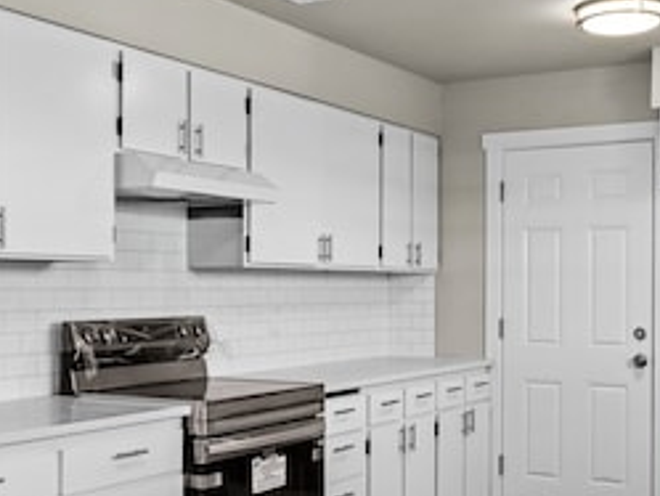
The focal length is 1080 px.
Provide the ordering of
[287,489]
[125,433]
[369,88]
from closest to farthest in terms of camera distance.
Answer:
[125,433] < [287,489] < [369,88]

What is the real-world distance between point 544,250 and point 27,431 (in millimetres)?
3685

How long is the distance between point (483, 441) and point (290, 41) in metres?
2.49

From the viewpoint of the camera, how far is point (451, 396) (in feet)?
18.5

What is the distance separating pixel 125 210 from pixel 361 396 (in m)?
1.33

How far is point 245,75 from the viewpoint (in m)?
4.64

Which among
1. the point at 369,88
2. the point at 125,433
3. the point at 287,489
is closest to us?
the point at 125,433

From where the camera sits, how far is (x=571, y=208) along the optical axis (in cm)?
598

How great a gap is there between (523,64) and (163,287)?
251 centimetres

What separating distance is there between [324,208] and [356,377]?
2.77ft

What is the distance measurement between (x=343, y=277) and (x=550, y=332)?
1.22 metres

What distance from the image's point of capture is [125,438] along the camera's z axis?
134 inches

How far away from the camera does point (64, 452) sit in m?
3.18

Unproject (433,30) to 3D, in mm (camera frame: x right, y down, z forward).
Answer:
(487, -1014, 5124)

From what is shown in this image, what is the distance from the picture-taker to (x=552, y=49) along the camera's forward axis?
18.0 ft

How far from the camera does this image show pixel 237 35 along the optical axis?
462cm

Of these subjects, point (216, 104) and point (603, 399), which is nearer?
point (216, 104)

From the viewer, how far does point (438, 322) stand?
639 cm

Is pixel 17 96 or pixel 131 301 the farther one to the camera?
pixel 131 301

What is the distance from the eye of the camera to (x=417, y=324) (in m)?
6.33

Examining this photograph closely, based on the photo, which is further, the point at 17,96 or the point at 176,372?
the point at 176,372

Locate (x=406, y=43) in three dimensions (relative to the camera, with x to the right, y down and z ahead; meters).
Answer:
(0.38, -1.00, 5.40)

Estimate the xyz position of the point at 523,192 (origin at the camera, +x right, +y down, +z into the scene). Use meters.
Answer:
(1.10, -0.31, 6.12)
